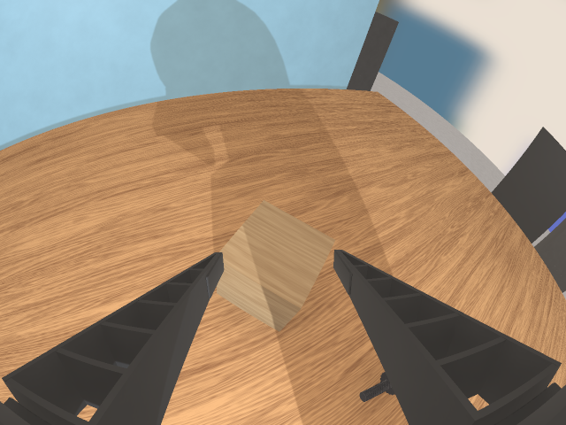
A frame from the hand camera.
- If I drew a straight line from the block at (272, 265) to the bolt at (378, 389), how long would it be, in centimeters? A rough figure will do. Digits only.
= 14
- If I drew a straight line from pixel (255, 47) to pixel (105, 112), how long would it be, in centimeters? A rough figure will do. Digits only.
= 39
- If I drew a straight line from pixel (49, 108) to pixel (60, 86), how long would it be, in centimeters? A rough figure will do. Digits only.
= 6
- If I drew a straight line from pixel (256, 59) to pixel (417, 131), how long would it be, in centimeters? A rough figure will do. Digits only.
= 44
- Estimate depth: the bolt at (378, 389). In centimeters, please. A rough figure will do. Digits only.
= 16
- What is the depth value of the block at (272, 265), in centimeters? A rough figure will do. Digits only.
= 16
